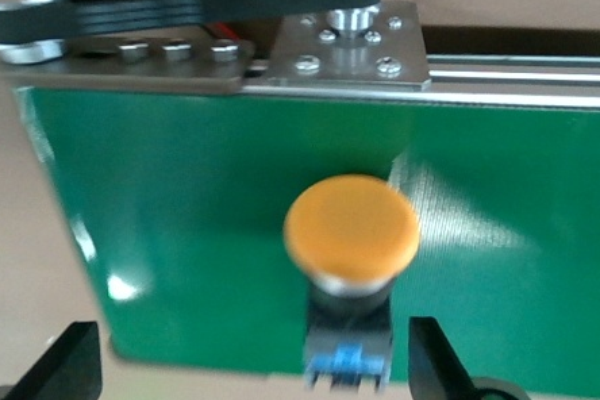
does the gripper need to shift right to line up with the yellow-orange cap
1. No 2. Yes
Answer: 2
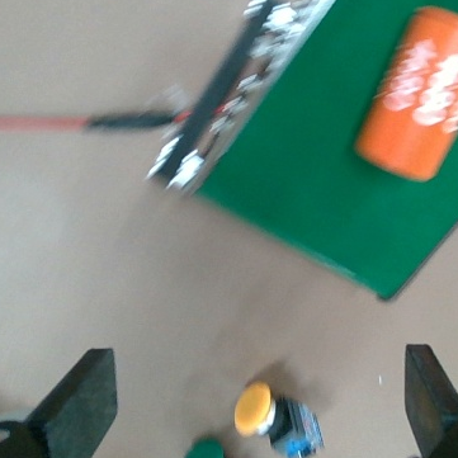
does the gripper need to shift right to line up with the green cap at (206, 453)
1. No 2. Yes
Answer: 1
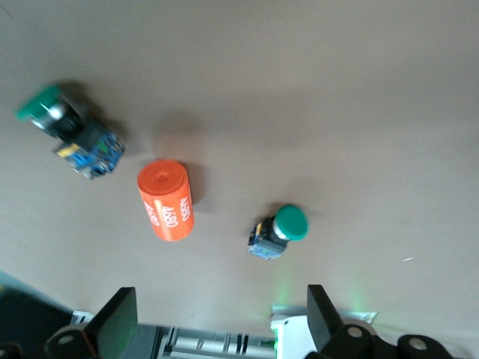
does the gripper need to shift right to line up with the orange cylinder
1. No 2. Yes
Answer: 1
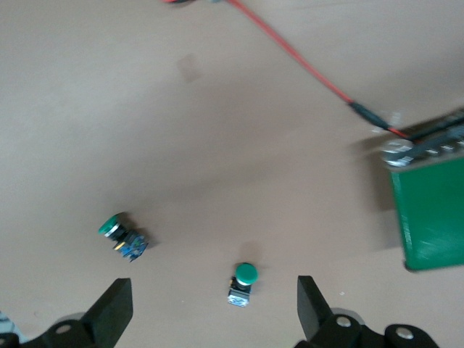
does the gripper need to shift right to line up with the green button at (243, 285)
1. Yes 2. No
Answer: 1
